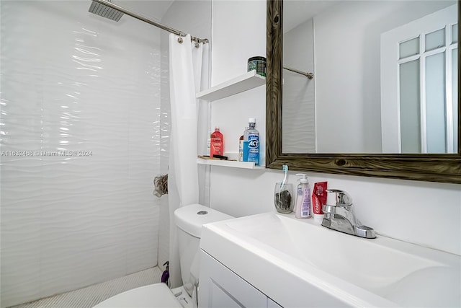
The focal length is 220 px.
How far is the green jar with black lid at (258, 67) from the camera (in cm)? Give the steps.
Edges: (262, 56), (262, 76)
Physical size: about 9.1 cm
Size in the image = 76 - 56 = 20 px
Depth = focal length * physical size / size in the image = 220 * 9.1 / 20 = 100.1 cm
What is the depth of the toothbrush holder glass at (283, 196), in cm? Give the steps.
Edges: (284, 183), (284, 213)
Physical size: about 12.2 cm
Size in the image = 213 - 183 = 30 px
Depth = focal length * physical size / size in the image = 220 * 12.2 / 30 = 89.5 cm
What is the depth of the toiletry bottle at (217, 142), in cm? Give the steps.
Edges: (217, 127), (216, 156)
Physical size: about 17.1 cm
Size in the image = sqrt((217 - 216)^2 + (156 - 127)^2) = 29 px
Depth = focal length * physical size / size in the image = 220 * 17.1 / 29 = 129.7 cm
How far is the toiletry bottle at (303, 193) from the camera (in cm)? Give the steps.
Edges: (303, 173), (303, 218)
Physical size: about 16.7 cm
Size in the image = 218 - 173 = 45 px
Depth = focal length * physical size / size in the image = 220 * 16.7 / 45 = 81.6 cm
